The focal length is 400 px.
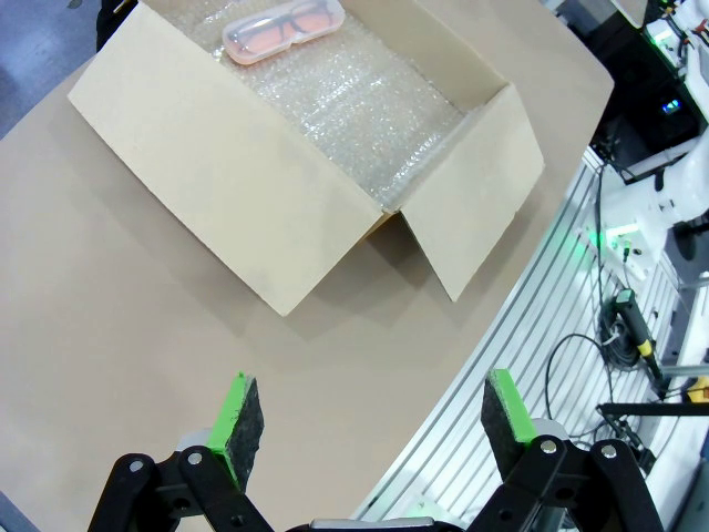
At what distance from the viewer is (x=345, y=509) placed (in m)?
0.379

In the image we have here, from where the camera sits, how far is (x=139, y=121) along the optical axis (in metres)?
0.325

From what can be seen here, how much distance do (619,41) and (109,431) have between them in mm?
2070

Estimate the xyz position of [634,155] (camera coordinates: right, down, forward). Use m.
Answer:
(1.673, -0.694, 1.917)

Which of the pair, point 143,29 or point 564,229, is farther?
point 564,229

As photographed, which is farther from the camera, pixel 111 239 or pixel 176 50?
pixel 111 239

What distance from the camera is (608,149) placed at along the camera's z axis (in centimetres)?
179.3

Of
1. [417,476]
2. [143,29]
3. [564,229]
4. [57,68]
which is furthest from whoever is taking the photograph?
[57,68]

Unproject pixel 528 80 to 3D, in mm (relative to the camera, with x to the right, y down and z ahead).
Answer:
(294, -322, 578)

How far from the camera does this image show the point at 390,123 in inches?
18.43

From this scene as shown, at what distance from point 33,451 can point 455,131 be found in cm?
60.3

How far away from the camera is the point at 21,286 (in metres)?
0.319

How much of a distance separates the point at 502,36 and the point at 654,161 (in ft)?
5.748

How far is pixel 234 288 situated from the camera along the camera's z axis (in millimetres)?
390

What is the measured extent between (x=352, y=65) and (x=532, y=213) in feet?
1.033

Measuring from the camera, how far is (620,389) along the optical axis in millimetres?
716

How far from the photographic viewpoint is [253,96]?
32.7 cm

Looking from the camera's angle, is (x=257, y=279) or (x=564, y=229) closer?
(x=257, y=279)

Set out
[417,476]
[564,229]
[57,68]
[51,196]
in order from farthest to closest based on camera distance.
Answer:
[57,68] > [564,229] > [417,476] > [51,196]

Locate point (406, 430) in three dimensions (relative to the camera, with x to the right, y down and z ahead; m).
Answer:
(0.057, 0.174, 0.415)

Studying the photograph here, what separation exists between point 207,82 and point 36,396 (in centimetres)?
35.8

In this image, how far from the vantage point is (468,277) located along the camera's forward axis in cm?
40.5

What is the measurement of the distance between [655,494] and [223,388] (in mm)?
966
